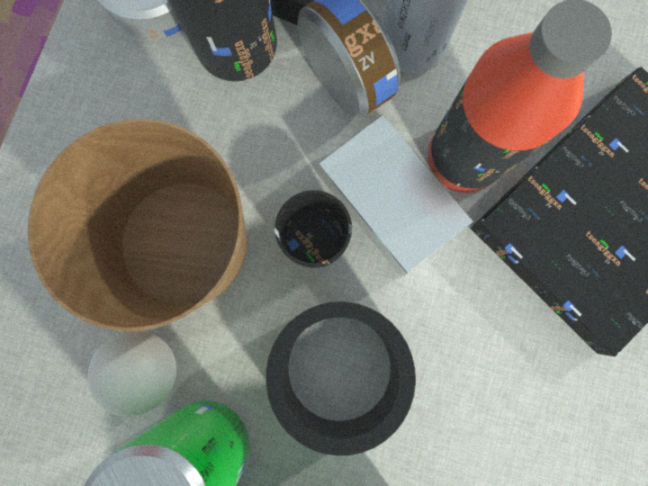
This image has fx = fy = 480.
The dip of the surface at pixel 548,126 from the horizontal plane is 64 deg.
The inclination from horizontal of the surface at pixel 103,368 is 24 deg.
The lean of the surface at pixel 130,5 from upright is 89 deg.
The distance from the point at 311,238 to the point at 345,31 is 14.4 centimeters.
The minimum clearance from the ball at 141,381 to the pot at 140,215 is 1.5 centimeters.
